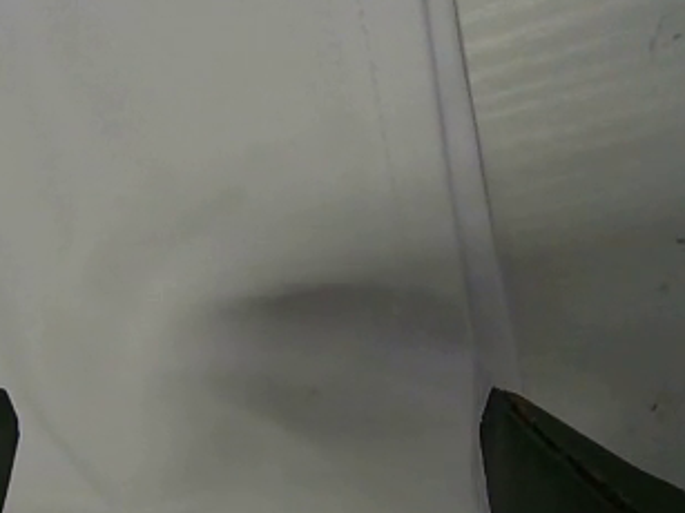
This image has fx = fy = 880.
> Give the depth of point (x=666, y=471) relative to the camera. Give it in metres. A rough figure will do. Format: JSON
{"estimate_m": 0.19}
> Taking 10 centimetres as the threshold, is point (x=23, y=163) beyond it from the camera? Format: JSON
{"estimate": true}
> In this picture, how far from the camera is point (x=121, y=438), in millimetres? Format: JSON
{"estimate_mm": 225}
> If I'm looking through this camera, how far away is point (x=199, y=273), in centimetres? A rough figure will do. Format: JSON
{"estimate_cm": 20}
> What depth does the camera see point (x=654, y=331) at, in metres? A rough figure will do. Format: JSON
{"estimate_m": 0.18}
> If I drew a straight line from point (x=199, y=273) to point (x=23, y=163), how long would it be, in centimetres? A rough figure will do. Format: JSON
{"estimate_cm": 5}
